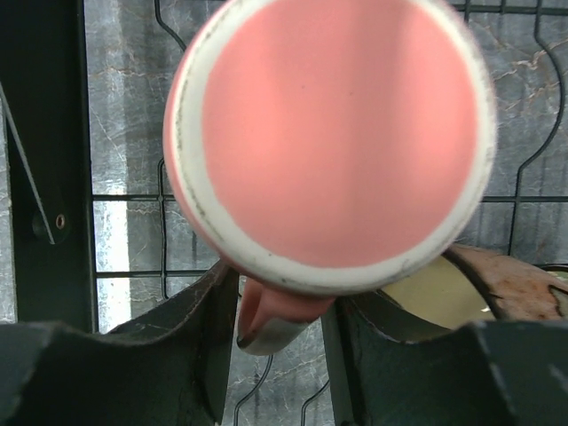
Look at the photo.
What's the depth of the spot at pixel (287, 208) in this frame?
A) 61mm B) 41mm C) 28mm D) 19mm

A)

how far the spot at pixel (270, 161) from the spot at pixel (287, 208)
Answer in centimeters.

0.9cm

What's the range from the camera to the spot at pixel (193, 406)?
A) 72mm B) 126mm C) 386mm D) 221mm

A)

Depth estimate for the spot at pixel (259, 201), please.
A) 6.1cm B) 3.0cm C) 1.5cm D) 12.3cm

A)

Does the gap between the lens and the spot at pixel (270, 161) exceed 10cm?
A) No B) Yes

A)

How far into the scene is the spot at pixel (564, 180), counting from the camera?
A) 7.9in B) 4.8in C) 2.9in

A)

